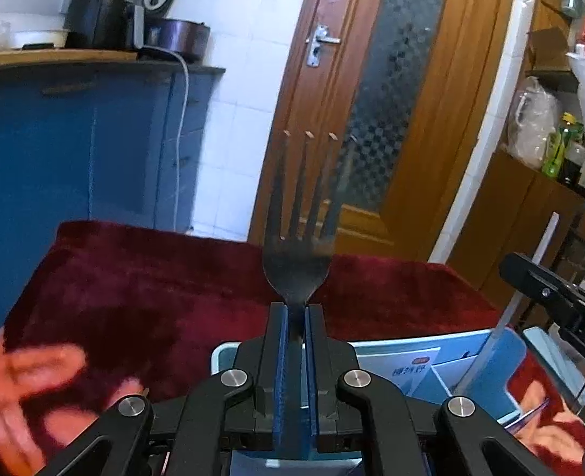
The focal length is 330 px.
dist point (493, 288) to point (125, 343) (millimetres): 1077
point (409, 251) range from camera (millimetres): 1493
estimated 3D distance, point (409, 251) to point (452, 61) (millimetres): 882
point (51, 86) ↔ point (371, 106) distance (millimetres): 1139
